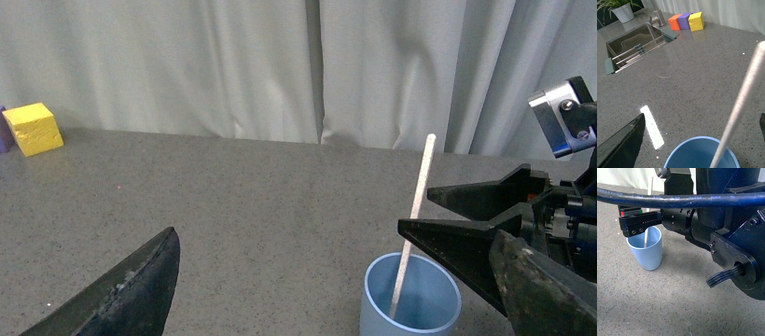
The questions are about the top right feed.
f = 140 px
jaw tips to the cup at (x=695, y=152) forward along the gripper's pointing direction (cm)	4.4
